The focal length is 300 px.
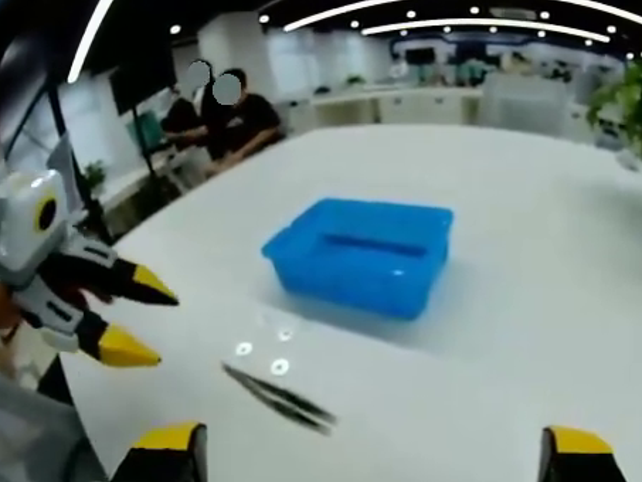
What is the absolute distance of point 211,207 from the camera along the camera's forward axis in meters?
0.656

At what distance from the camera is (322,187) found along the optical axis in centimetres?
58.0

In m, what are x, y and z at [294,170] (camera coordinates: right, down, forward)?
(-0.070, -0.174, 0.730)

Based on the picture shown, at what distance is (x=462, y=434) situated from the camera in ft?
0.486

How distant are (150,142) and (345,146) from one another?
1.345 meters

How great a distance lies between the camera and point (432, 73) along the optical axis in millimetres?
4194

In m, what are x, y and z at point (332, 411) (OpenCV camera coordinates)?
(0.005, 0.122, 0.191)

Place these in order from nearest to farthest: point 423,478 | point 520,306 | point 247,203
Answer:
point 423,478
point 520,306
point 247,203

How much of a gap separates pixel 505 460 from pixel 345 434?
0.361 feet

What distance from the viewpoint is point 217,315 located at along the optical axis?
31.9 centimetres

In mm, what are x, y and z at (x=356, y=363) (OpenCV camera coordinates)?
(26, 97, 223)

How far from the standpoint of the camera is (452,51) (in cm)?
415.5

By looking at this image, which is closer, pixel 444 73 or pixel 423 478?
pixel 423 478

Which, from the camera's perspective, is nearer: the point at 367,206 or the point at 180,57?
the point at 367,206

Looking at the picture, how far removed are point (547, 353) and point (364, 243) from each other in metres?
0.241

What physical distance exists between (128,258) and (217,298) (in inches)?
14.59

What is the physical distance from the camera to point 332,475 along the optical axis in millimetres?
148

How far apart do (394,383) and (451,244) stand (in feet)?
0.640

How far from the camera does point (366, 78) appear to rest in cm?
571.2

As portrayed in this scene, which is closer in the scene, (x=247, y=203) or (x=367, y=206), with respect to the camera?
(x=367, y=206)

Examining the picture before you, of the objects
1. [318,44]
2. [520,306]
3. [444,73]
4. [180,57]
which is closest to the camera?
[520,306]

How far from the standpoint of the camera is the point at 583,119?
1416 mm

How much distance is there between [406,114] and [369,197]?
2.299 m
